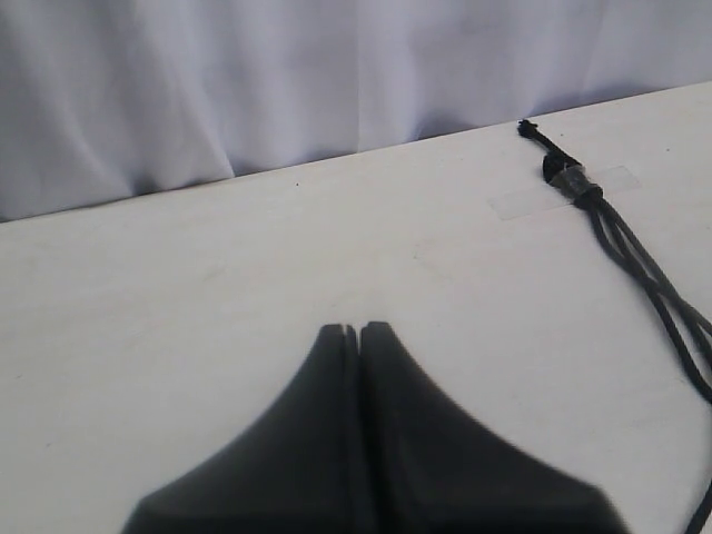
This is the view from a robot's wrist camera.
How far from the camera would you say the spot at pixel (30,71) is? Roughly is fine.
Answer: 42 cm
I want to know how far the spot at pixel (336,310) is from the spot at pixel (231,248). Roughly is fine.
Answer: 12 cm
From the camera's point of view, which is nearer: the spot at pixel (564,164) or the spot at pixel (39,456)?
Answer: The spot at pixel (39,456)
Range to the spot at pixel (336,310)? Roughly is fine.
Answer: 44 cm
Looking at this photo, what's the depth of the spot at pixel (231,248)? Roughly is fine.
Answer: 49 cm
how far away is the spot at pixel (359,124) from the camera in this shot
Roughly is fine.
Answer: 55 cm
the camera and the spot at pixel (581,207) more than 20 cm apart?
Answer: Yes
